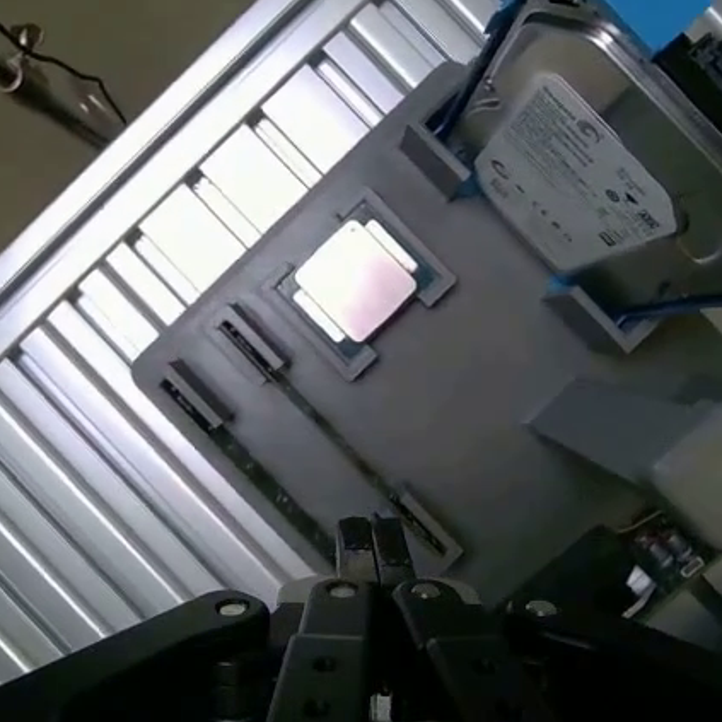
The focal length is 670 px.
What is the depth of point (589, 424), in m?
0.238
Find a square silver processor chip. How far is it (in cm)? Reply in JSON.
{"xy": [357, 280], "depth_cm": 29.0}
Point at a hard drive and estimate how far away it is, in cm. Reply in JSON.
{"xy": [618, 157], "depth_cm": 18.5}
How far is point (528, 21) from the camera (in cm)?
17.2
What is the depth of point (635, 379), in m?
0.300
